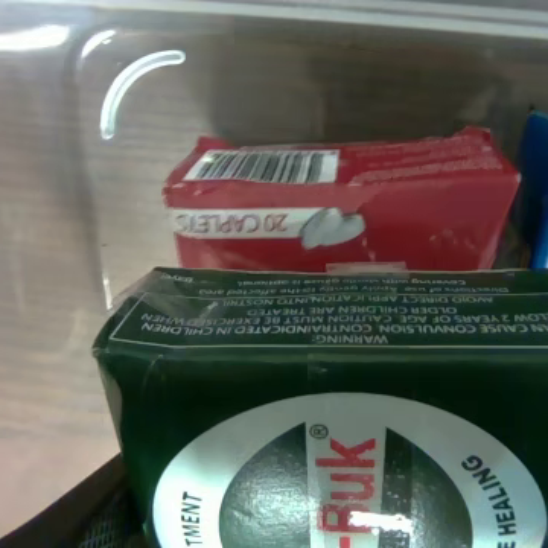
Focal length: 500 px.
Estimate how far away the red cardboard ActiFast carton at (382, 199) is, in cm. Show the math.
True span: about 6.5 cm
Edge pixels: (166, 202), (512, 198)
Span in pixels = sqrt((512 - 166)^2 + (202 - 198)^2) = 346 px
Distance = focal length * true span / span in pixels = 500 * 6.5 / 346 = 9.4 cm
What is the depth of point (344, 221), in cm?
9.1
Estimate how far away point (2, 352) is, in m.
0.17
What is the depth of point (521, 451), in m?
0.06
